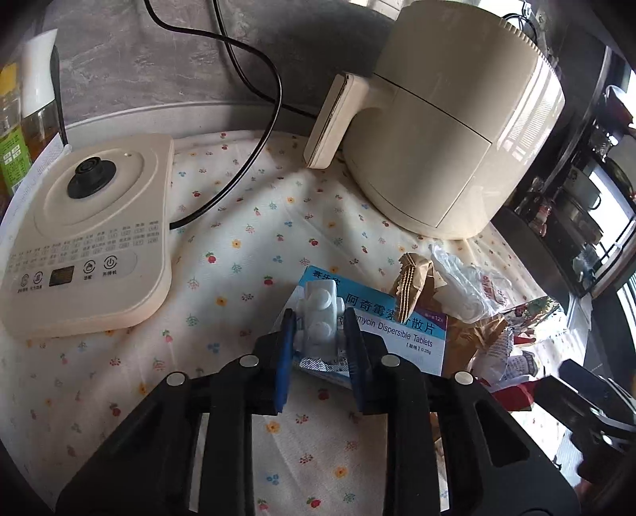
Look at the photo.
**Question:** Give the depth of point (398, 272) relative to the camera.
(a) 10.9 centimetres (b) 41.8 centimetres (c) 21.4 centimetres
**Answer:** c

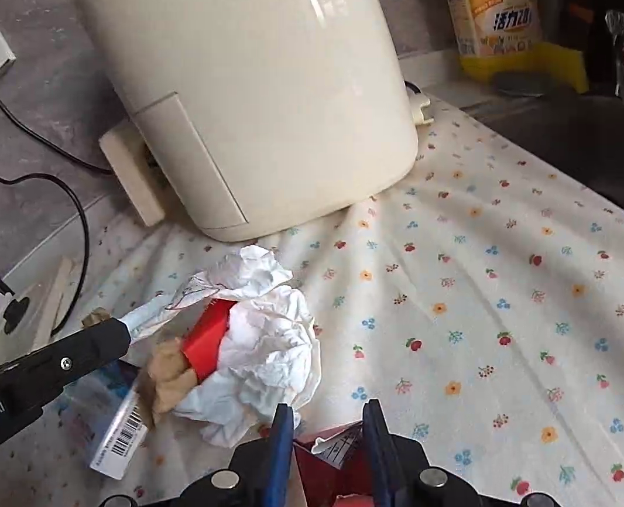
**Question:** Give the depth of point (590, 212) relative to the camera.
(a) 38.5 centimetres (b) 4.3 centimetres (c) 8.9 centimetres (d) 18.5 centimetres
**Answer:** d

